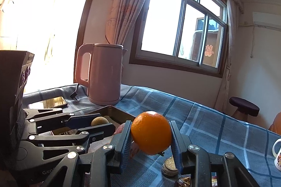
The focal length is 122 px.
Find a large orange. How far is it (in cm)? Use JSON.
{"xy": [151, 132], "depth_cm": 9.2}
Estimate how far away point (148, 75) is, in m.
1.358
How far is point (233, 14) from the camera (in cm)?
151.6
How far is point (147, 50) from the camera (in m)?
1.357
